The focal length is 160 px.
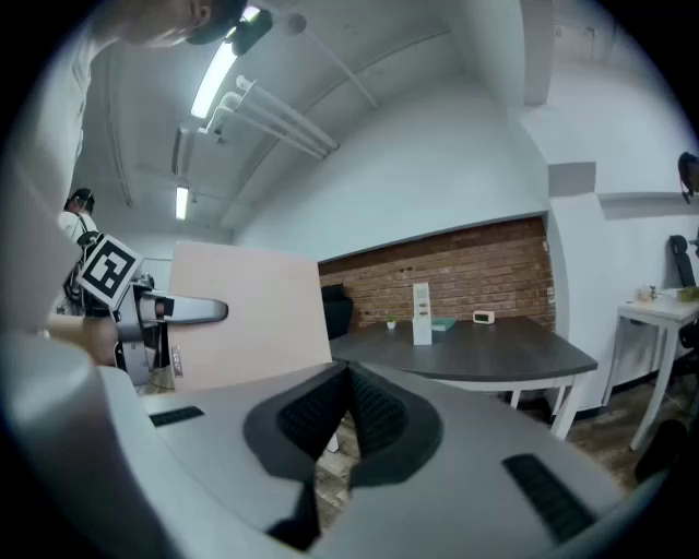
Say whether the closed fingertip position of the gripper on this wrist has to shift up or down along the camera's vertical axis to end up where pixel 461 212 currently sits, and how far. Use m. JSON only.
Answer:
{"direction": "up", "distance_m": 0.522}

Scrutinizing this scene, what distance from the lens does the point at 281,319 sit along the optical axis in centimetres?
24.7

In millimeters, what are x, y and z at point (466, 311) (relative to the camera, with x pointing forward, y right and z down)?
(1048, 847, 235)

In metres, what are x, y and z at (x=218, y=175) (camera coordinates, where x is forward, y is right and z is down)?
(2.163, -2.360, -1.869)

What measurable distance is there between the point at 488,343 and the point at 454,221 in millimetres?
816

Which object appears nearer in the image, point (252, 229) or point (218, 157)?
point (218, 157)

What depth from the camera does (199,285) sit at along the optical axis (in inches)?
6.88

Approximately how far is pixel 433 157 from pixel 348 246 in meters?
1.071

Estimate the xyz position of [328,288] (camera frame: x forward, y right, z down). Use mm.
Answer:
(1722, -243, 96)

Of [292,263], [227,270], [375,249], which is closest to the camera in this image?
[227,270]

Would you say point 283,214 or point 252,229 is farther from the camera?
point 252,229

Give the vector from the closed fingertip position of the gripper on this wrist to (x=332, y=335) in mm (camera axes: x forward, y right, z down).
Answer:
(1420, -172, 487)

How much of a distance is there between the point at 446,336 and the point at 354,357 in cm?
52.2

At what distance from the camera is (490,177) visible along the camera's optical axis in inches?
32.51

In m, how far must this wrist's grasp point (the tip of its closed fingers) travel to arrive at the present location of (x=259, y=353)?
0.172

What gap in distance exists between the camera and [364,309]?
1.584 meters

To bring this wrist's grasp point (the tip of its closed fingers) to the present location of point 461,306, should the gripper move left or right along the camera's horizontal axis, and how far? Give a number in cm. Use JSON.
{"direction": "right", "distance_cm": 82.0}

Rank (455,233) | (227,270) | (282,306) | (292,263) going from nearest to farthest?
(227,270) → (282,306) → (292,263) → (455,233)

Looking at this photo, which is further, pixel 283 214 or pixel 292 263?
pixel 283 214

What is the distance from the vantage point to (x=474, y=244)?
102.5 cm

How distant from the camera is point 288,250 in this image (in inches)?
86.26

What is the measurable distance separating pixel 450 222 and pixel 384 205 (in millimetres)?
564

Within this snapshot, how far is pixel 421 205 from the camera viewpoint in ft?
3.753

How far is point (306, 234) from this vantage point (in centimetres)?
195.9

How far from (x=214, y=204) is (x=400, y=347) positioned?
440.6 centimetres

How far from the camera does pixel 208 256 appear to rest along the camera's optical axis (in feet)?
0.632

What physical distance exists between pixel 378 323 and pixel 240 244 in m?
3.924
